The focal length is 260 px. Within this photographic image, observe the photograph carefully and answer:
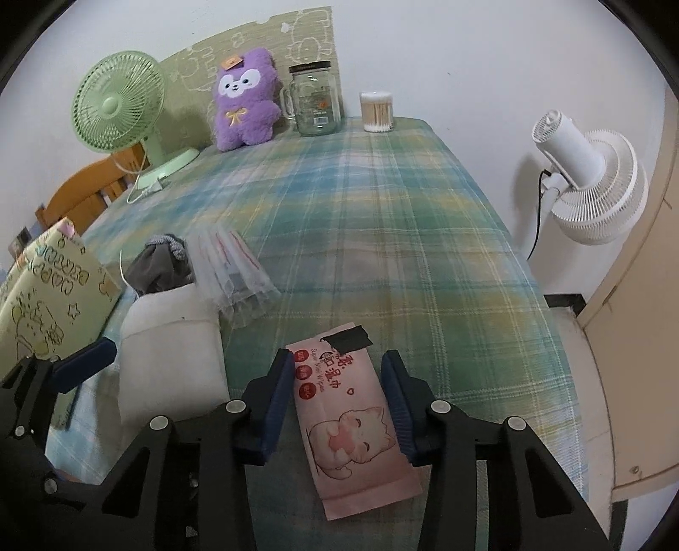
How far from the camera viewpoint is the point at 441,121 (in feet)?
1.477

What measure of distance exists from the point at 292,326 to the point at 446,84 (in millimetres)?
569

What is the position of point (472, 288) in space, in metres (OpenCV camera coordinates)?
(0.086, -0.002, 0.151)

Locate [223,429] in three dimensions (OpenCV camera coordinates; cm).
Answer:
(-3.3, 4.0, 6.3)

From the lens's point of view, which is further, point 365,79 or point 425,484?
point 365,79

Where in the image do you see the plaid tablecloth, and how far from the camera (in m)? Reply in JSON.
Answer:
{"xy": [381, 220], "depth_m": 0.207}

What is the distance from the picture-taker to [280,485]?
9.2cm

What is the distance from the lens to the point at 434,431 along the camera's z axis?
0.068 m

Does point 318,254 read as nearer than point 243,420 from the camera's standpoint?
No

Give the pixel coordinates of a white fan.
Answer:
(590, 182)

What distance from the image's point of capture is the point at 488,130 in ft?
1.448

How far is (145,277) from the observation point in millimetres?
153

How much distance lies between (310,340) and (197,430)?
0.247ft

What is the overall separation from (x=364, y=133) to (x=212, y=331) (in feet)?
1.318

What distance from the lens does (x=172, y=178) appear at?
405 mm

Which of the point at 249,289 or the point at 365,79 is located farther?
the point at 365,79

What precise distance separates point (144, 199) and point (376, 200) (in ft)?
1.379

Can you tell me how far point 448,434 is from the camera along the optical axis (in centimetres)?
6.2

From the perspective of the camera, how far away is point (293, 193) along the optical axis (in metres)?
0.257
